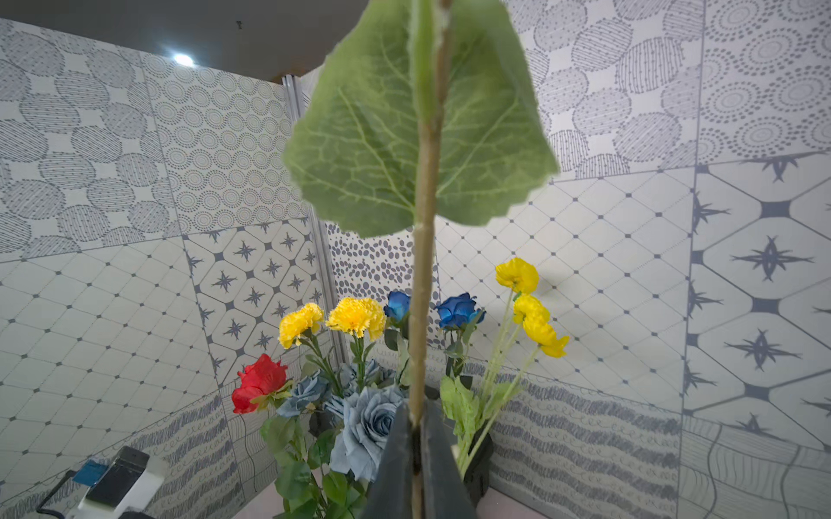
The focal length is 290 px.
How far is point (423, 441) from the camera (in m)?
0.08
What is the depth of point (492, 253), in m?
0.57
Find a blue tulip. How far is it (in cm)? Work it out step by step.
Position in the image: (457, 310)
Opposite edges: (439, 324), (473, 299)
Apparent size = sqrt((473 - 439)**2 + (324 - 299)**2) = 42 px
Real size ~ 6.1 cm
Depth = focal length * real size / apparent size = 290 * 6.1 / 42 = 42.1 cm
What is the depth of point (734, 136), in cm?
34.7
